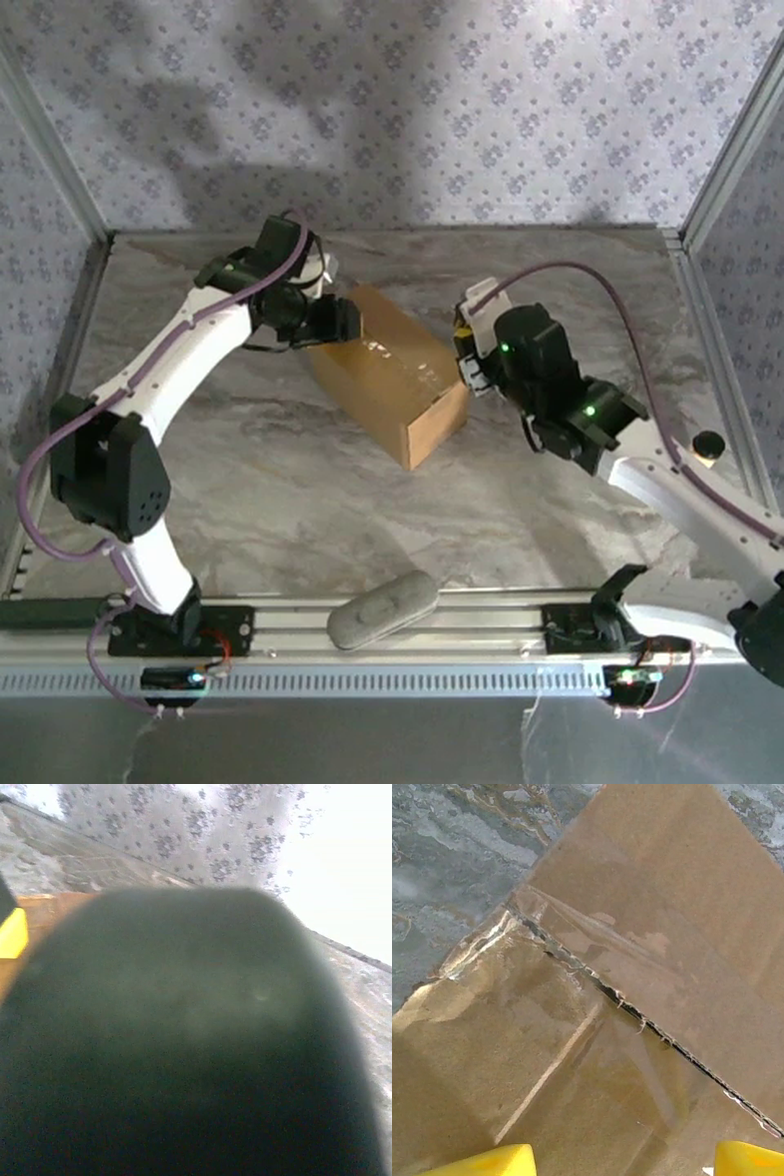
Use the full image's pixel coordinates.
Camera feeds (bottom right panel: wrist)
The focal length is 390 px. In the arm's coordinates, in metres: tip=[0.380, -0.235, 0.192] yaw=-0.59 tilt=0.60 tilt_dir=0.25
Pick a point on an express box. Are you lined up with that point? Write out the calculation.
Express box: pixel (712, 955)
Going straight down, the gripper lands at: (616, 1159)
Gap right in the image ≈ 0.025 m
Gap up in the image ≈ 0.051 m
Image right, in the arm's axes = (cos(yaw), sin(yaw)) = (cos(-0.59), sin(-0.59)) = (0.831, -0.556)
Image up, in the arm's axes = (-sin(yaw), cos(yaw)) = (0.556, 0.831)
Move = gap right × image right + gap up × image up = 0.025 × (0.831, -0.556) + 0.051 × (0.556, 0.831) = (0.049, 0.028) m
New position = tip + move = (0.380, -0.235) + (0.049, 0.028) = (0.429, -0.207) m
Length of the move = √(0.049² + 0.028²) = 0.056 m
Lined up (within 0.02 m)? 0.056 ≥ 0.02, so no
